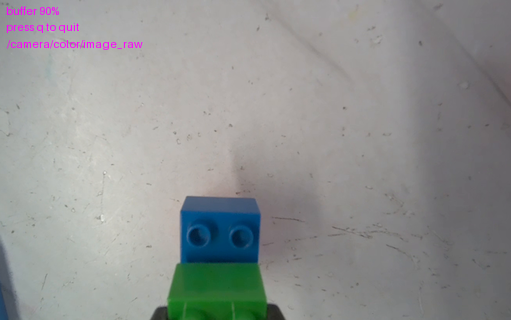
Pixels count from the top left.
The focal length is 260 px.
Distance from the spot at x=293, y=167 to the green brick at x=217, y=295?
9.3 cm
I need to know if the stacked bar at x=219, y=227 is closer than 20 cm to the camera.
yes
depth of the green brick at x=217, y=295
8.1 cm
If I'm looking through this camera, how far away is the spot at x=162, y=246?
15.8 cm
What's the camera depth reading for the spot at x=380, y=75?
15.8 cm
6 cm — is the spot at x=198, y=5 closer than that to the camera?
no
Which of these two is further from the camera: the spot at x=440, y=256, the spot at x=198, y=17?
the spot at x=440, y=256
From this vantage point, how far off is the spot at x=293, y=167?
16.1 cm
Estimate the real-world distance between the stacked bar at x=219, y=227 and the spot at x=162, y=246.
7.9 cm
